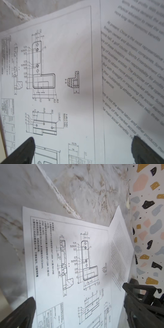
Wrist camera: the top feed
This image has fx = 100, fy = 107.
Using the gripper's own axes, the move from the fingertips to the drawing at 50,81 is 0.048 metres to the left, 0.023 metres up and 0.078 metres forward.
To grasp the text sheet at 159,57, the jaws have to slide right.
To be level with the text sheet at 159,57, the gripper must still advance 0.040 metres.
